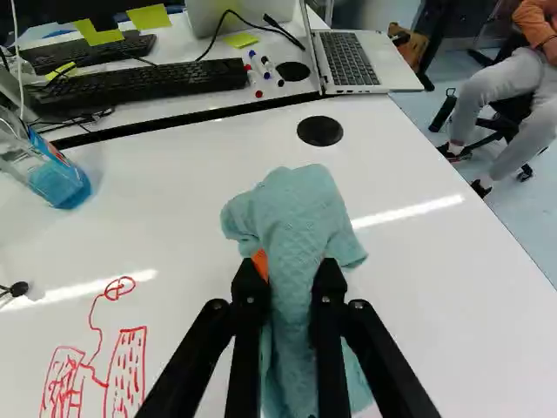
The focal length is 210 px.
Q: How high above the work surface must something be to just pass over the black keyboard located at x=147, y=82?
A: 4.3 cm.
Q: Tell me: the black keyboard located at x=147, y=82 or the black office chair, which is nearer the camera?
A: The black keyboard.
